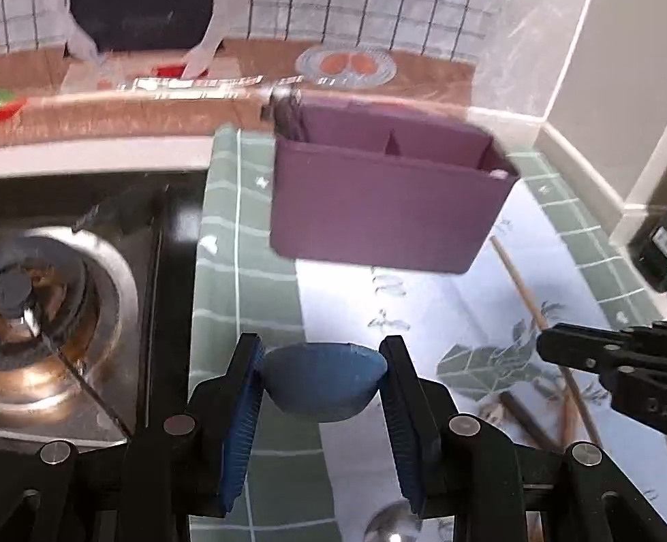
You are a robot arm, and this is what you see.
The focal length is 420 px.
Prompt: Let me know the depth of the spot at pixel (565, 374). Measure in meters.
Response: 0.308 meters

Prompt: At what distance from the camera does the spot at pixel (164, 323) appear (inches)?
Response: 10.8 inches

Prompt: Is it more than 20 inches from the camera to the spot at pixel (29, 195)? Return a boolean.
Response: false

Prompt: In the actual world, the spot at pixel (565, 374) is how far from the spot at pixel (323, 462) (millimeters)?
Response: 216 millimeters

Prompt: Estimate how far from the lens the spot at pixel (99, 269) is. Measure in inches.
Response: 11.5 inches

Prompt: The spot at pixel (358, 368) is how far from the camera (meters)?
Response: 0.098 meters

